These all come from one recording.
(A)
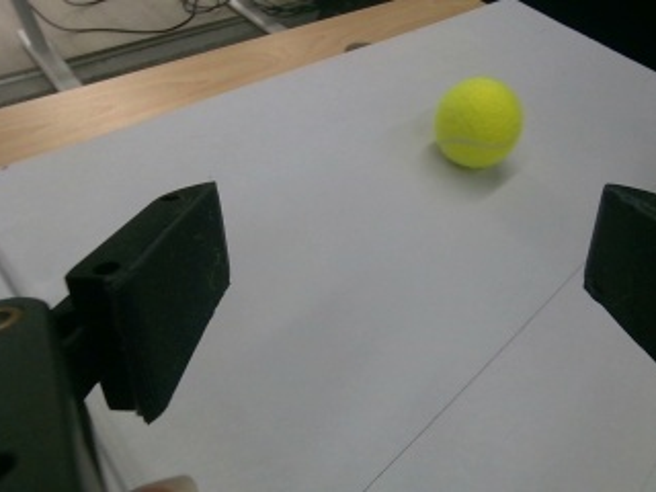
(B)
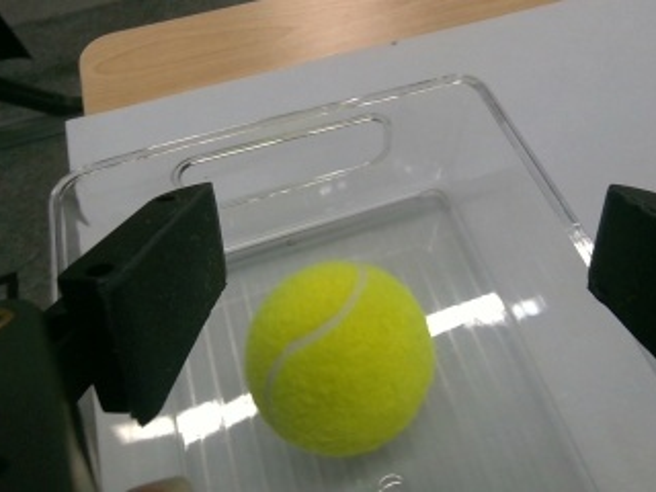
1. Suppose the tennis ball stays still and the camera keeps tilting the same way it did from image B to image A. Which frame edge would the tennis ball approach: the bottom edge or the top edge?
the top edge
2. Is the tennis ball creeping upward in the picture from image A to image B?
no
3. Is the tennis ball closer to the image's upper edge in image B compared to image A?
no
